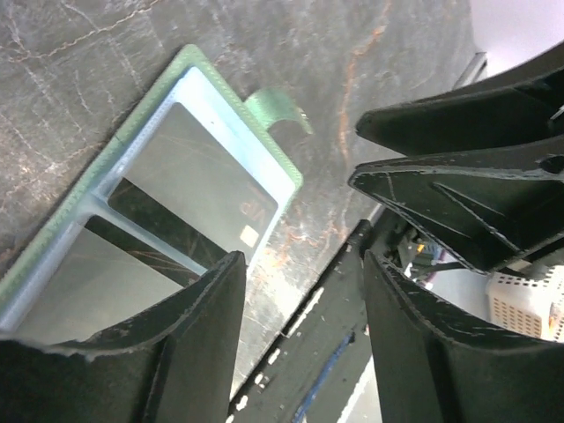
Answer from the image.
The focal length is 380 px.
**Question:** How much distance separates the camera from the spot at pixel (409, 129)?
[A] 297 millimeters
[B] 190 millimeters
**Answer:** [B]

**Question:** Compute the depth of the spot at pixel (55, 34) in camera coordinates.
[A] 73 millimeters
[B] 142 millimeters
**Answer:** [B]

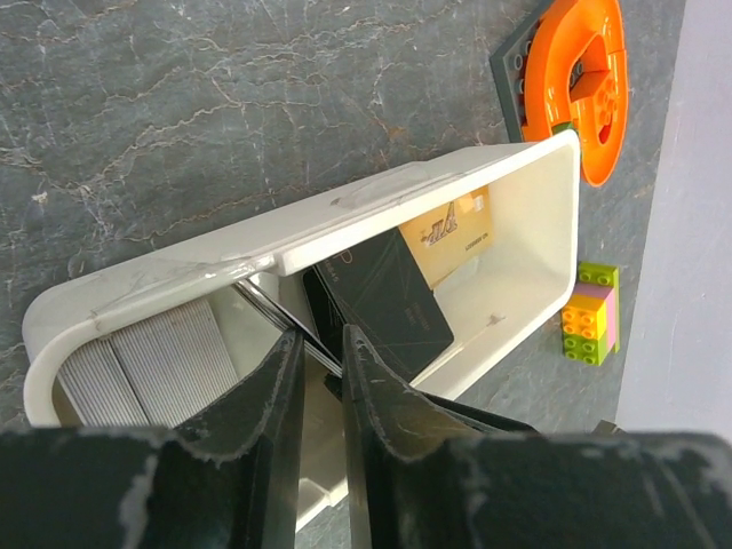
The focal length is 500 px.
**Question:** How much distance separates the camera from the spot at pixel (238, 203)?
[A] 93 millimeters
[B] 196 millimeters
**Answer:** [B]

**Question:** Compute the depth of the spot at pixel (583, 291) in camera coordinates.
[A] 222 millimeters
[B] 460 millimeters
**Answer:** [B]

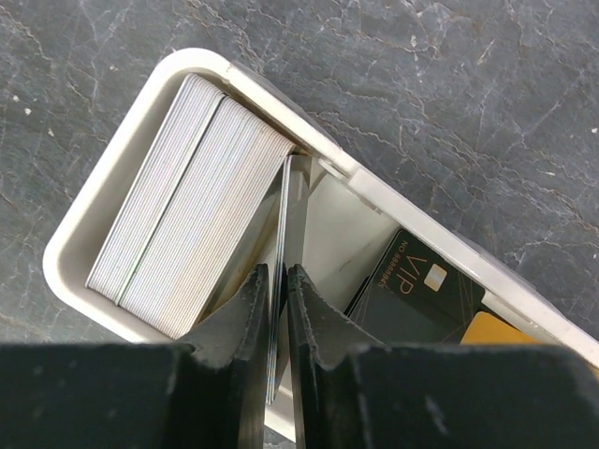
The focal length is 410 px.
**Question:** How much distance separates the camera from the spot at pixel (355, 156)?
[A] 99 millimeters
[B] 193 millimeters
**Answer:** [B]

**Question:** Compute the depth of the spot at pixel (333, 68) in camera coordinates.
[A] 298 millimeters
[B] 184 millimeters
**Answer:** [B]

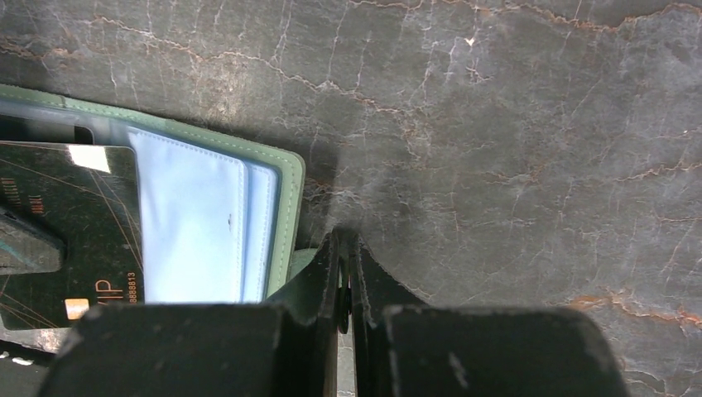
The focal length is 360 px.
**Question:** How much distance separates the camera from the spot at pixel (571, 204)?
[A] 78 millimeters
[B] 147 millimeters
**Answer:** [B]

**Question:** Compute the depth of the spot at pixel (202, 347) in camera coordinates.
[A] 12 millimeters
[B] 20 millimeters
[C] 32 millimeters
[D] 8 millimeters
**Answer:** [C]

